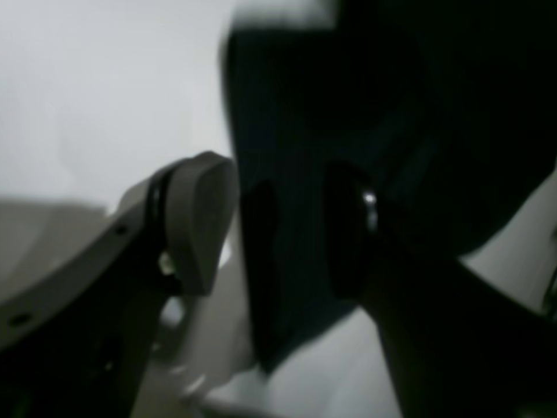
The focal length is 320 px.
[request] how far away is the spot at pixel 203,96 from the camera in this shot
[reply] Approximately 12.1 centimetres.
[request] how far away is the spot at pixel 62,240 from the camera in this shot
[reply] Approximately 10.5 centimetres.
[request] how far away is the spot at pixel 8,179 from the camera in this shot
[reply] Approximately 9.2 centimetres.
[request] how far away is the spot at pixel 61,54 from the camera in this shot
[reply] Approximately 9.2 centimetres.
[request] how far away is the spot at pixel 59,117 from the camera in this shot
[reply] Approximately 9.6 centimetres.
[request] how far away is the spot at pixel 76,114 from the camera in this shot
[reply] Approximately 9.8 centimetres.
